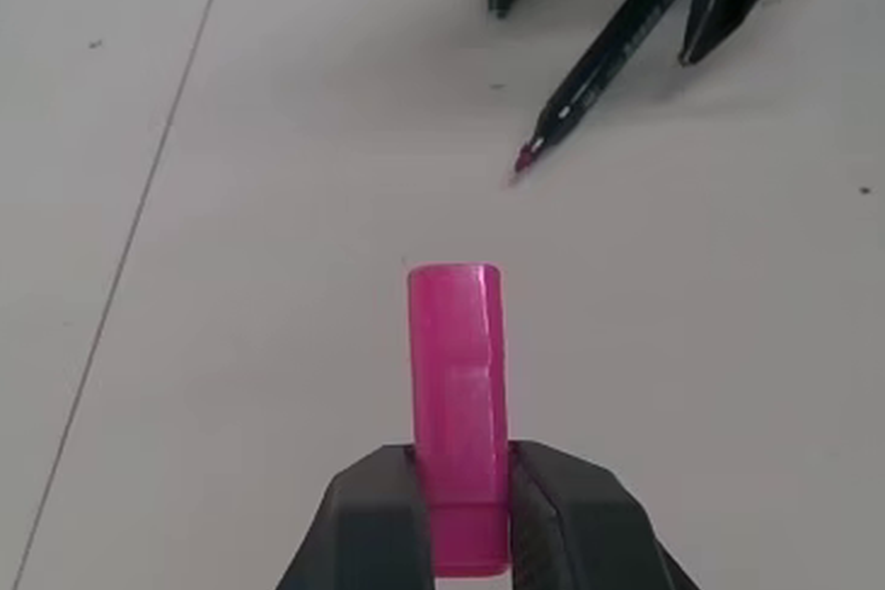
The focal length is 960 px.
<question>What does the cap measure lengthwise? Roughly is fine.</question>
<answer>3 centimeters</answer>
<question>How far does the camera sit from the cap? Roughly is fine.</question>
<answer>10 centimeters</answer>
